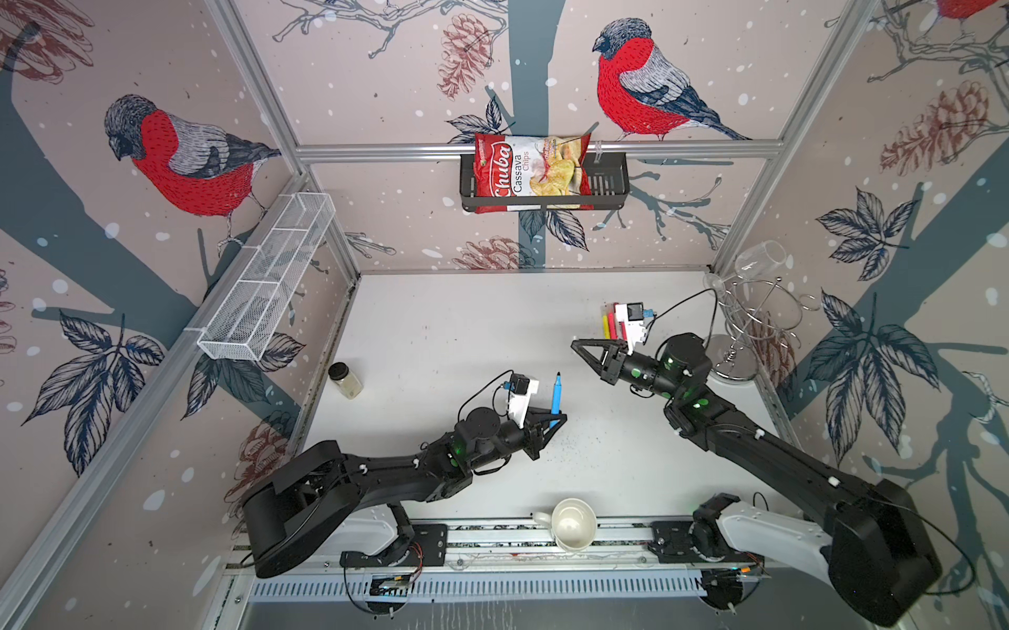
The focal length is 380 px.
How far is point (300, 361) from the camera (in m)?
0.999
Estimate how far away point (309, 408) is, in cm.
99.4
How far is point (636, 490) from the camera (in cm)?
82.1
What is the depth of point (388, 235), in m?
1.175
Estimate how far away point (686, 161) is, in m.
0.998
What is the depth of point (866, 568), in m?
0.401
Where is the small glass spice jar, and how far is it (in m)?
(341, 375), 0.881 m
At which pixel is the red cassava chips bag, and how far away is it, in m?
(512, 172), 0.899 m
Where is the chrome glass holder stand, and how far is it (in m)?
(763, 314), 1.032 m
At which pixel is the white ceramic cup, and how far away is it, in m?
(573, 520), 0.768 m
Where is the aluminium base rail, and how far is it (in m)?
(493, 560), 0.736 m
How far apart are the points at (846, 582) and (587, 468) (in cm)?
47.1
